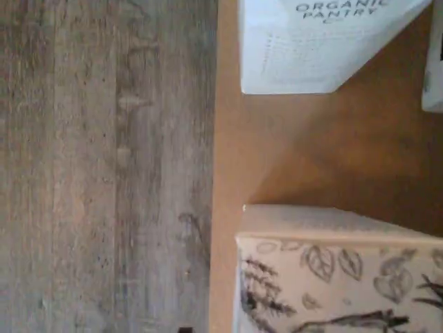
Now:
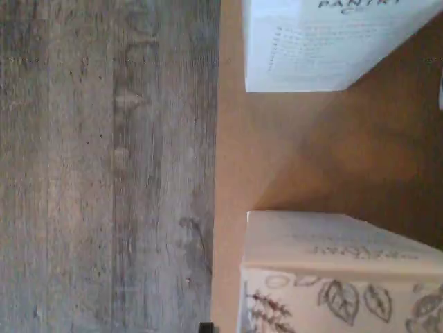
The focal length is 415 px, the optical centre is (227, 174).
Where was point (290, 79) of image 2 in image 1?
[282, 81]
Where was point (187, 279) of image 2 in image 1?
[186, 272]
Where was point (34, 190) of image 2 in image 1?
[41, 187]
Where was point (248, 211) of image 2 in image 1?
[244, 205]
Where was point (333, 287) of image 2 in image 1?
[312, 251]
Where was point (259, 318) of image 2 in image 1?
[251, 278]
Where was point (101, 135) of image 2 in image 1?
[104, 135]
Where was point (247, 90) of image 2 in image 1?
[243, 92]
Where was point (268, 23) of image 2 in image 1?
[260, 31]
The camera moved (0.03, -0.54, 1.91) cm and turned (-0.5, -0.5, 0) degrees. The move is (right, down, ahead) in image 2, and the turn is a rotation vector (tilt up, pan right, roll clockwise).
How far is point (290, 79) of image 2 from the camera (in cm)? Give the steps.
Same point in image 1: (282, 81)
Lens distortion: small
Without the rotation = (282, 81) rotated by (0.5, 0.5, 0) degrees = (286, 77)
Parallax in x = 286 - 290 = -4 px, too small to triangulate
Depth ~ 23.7 cm
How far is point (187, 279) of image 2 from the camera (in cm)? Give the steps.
Same point in image 1: (186, 272)
Lens distortion: small
Without the rotation = (186, 272) rotated by (0.5, 0.5, 0) degrees = (190, 268)
Parallax in y = 268 - 279 = -11 px
Pixels from centre = 268 - 174 = 94 px
Depth = (focal length * move down - pixels from centre * move ahead) / parallax = (415 * (-0.54) - 94 * 1.91) / (-11) = (-224.1 - 179.54) / (-11) = -403.64 / (-11) = 36.7 cm
